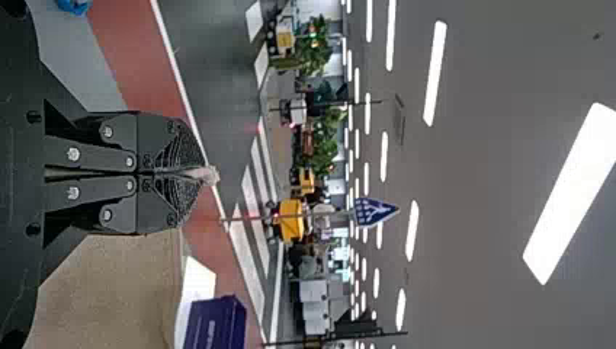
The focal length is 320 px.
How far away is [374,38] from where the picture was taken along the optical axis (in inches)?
300.08

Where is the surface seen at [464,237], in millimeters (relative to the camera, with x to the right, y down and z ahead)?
(1752, 726, 3516)

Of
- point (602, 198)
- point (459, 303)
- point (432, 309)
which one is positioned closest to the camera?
point (602, 198)

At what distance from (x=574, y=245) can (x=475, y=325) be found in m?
1.90

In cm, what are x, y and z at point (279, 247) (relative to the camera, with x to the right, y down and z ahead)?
(-69.5, 182.2, 767.7)

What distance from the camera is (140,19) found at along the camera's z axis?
7.330ft

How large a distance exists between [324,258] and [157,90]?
7.89 metres

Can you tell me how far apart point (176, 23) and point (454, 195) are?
344.4cm

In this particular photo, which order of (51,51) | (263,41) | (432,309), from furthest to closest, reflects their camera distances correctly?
(263,41) > (432,309) > (51,51)

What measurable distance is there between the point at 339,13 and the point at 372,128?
15.960 ft

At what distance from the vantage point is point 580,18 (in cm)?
177.6

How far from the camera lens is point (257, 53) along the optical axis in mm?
6777

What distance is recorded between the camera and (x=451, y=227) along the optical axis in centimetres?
385.4

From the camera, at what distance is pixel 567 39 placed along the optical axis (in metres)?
1.87

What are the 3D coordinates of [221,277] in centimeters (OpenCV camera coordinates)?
(-99.0, 118.7, 358.8)

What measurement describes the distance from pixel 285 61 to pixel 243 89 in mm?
3743

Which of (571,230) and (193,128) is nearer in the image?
(571,230)

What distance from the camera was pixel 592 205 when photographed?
1.76m

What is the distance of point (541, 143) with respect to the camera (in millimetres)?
2168

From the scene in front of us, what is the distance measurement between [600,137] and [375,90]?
6.42 metres

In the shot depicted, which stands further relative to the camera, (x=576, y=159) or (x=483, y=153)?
(x=483, y=153)

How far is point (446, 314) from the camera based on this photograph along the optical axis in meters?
4.12

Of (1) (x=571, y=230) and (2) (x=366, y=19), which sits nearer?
(1) (x=571, y=230)
